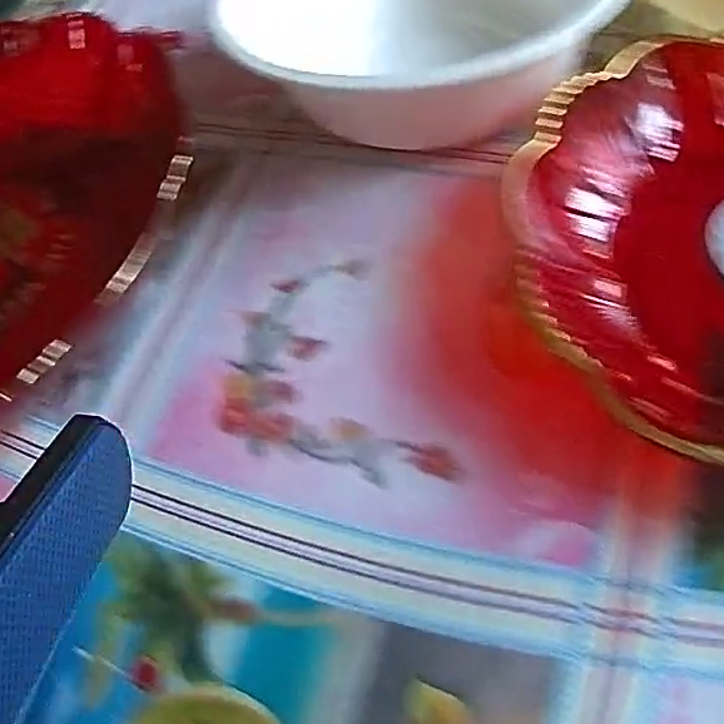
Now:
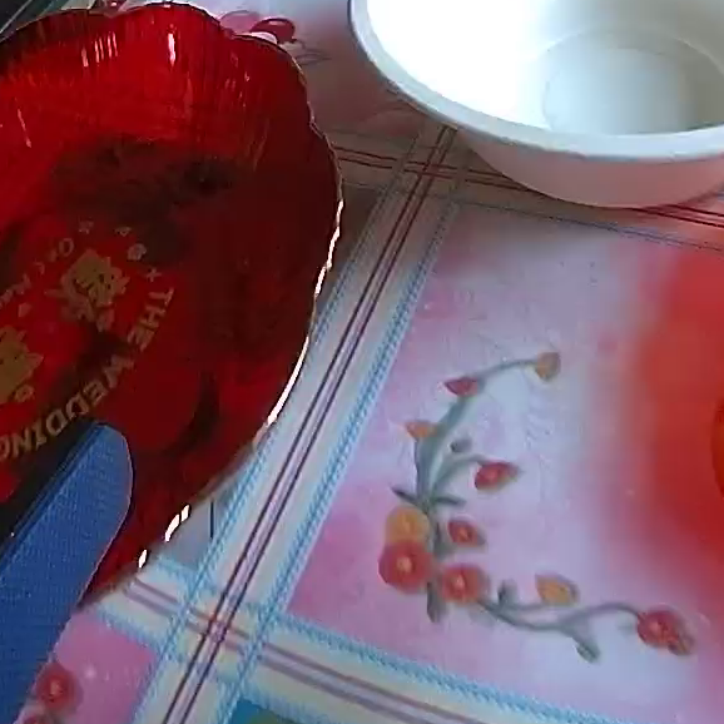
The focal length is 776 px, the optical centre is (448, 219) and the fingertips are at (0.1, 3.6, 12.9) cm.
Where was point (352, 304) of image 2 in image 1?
[208, 232]
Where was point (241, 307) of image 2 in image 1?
[123, 239]
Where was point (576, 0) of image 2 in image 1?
[400, 0]
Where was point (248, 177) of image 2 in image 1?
[134, 147]
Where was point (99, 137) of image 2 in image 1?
[21, 122]
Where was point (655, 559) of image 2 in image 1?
[434, 408]
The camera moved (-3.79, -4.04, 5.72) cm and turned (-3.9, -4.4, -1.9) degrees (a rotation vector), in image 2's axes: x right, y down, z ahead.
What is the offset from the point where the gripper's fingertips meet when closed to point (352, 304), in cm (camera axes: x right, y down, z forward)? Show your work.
In image 1: (208, 232)
Lens distortion: small
With the camera's turn undone = (208, 232) rotated by (3.9, 4.4, 1.9) degrees = (272, 173)
Parallax in y = 173 - 304 = -131 px
Pixels from centre = 173 - 219 = -46 px
Depth = (focal length · move down - pixels from centre · move ahead) / parallax = (776 · (-4.04) - (-46) · 5.72) / (-131) = (-3135.04 - (-263.12)) / (-131) = -2871.92 / (-131) = 21.9 cm
Right of the camera = (x - centre x) · depth / focal length = (352 - 448) · 21.9 / 776 = -2.7 cm
Down from the camera = (y - centre y) · depth / focal length = (304 - 219) · 21.9 / 776 = 2.4 cm
Offset = (right, down, depth) - fingertips = (-2.7, 2.4, 21.9) - (0.1, 3.6, 12.9) = (-2.8, -1.2, 9.0) cm
Between the fingers? no
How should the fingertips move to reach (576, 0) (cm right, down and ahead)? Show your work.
In image 1: (400, 0)
Lens distortion: too large to triangulate
Depth ≈ 28.0 cm
Right of the camera ≈ 4.8 cm
Down from the camera ≈ -8.2 cm
Offset = (right, down, depth) - fingertips = (4.8, -8.2, 28.0) - (0.1, 3.6, 12.9) = (4.7, -11.8, 15.1) cm
Between the fingers? no
